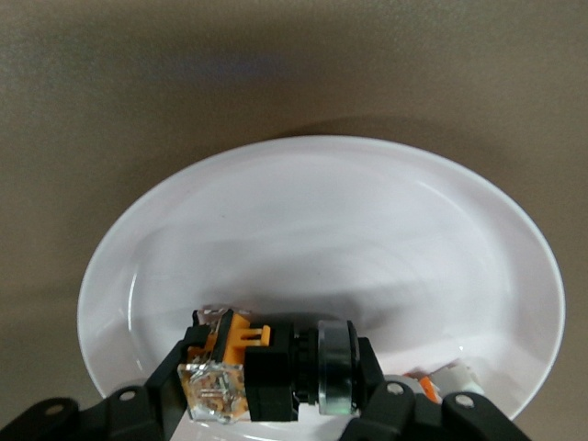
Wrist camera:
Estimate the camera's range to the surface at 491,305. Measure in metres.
0.145m
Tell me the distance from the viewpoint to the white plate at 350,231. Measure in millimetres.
130mm
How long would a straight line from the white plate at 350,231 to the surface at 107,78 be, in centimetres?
9.4cm
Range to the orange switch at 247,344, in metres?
0.131m
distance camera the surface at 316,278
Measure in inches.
5.6in
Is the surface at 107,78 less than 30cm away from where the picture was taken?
yes
